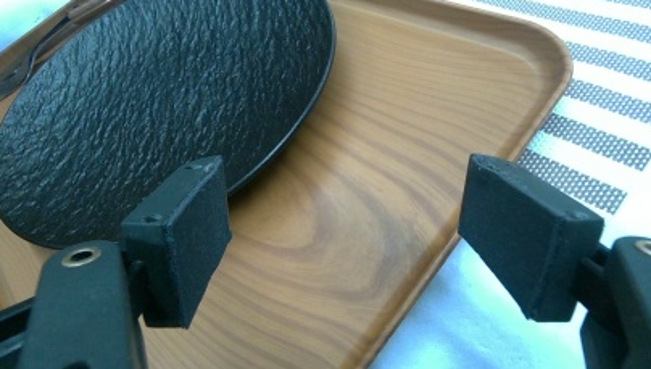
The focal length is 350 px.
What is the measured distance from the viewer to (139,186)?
17.2 centimetres

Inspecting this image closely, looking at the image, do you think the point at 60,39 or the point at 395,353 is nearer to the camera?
the point at 395,353

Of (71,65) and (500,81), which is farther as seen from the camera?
(71,65)

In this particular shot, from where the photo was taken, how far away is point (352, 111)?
0.582 feet

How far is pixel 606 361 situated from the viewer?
0.065 metres

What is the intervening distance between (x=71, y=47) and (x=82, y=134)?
3.28 inches

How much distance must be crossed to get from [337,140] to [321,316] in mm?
81

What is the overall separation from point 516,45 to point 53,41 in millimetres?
345

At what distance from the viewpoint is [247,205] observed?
0.164 m

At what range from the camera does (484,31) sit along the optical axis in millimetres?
179

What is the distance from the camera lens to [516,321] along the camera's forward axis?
0.383 ft

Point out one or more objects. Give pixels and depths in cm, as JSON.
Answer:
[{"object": "plate", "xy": [155, 95], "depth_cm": 20.8}, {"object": "tray", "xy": [429, 113], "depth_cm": 16.6}]

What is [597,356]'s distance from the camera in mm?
67

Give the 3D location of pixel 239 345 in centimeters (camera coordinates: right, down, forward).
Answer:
(-3.3, 6.1, 13.2)

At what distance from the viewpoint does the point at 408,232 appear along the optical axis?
13.8 centimetres

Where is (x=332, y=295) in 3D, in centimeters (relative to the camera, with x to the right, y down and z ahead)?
(0.3, 4.2, 13.3)

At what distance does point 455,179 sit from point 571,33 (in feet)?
0.346
